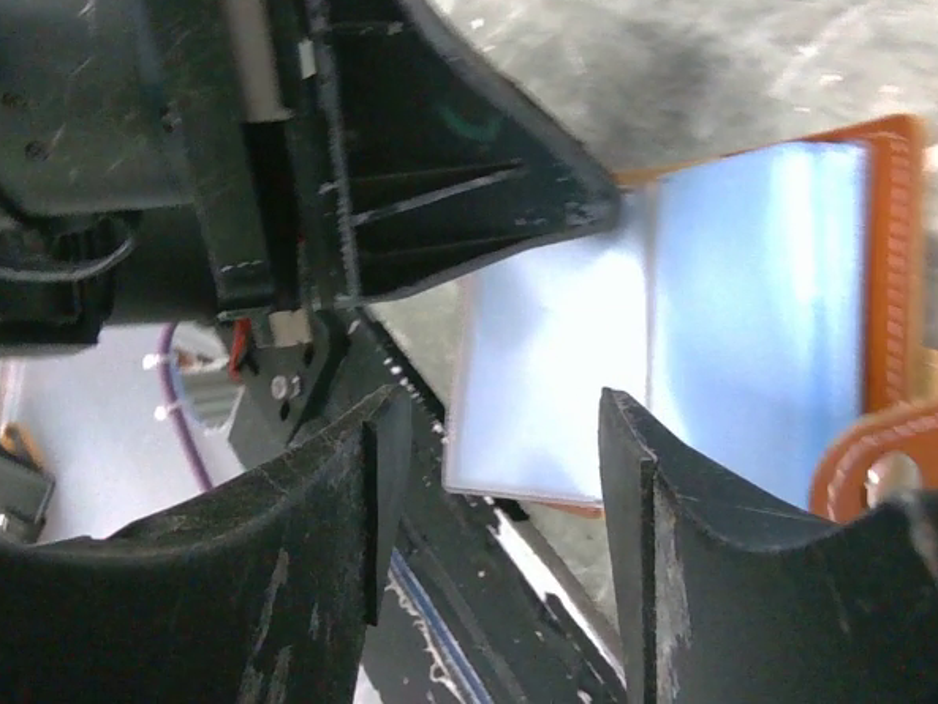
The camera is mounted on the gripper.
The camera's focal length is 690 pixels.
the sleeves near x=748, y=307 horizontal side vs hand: right
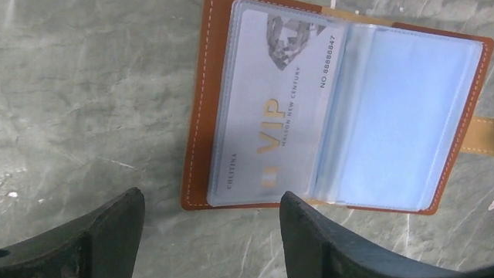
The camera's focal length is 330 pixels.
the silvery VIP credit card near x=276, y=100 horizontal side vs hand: right
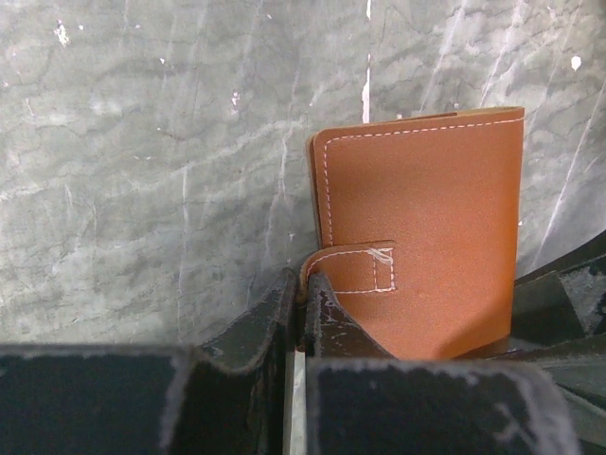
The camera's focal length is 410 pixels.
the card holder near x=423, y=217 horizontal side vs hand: right
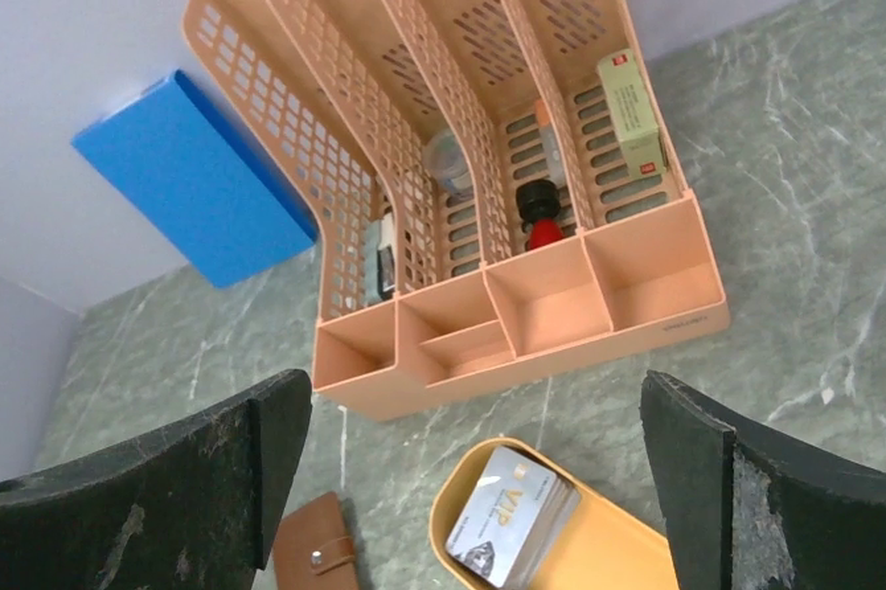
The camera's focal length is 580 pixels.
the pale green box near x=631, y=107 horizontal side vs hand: right
